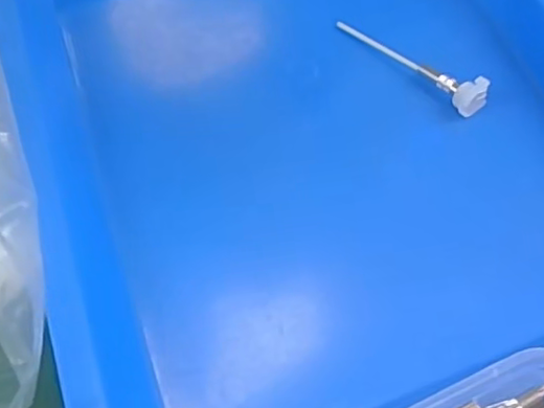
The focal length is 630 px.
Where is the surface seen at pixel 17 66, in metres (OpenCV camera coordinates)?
(-0.110, -0.061, 0.313)

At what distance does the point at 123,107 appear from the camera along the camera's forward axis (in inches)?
13.00

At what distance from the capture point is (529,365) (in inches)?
7.25

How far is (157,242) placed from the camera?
0.293m

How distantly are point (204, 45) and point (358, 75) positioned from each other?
86 mm

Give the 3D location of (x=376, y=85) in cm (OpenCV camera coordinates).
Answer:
(5.5, -6.1, 32.3)

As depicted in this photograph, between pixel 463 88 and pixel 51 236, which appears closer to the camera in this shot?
pixel 51 236

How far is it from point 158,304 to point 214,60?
14.1 cm

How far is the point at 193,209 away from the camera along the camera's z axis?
30.6 cm

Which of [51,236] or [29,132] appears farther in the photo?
[29,132]

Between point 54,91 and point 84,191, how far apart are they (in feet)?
0.186

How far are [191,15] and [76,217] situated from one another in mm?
151

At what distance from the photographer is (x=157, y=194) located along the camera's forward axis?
1.009 feet

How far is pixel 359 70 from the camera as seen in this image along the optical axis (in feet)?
1.083

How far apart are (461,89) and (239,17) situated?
0.457ft

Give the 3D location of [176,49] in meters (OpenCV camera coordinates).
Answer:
(-0.047, -0.081, 0.355)

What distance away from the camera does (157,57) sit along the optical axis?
0.351 meters

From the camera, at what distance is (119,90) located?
0.336m

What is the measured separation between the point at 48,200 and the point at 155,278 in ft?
0.170

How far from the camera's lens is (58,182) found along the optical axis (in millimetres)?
285
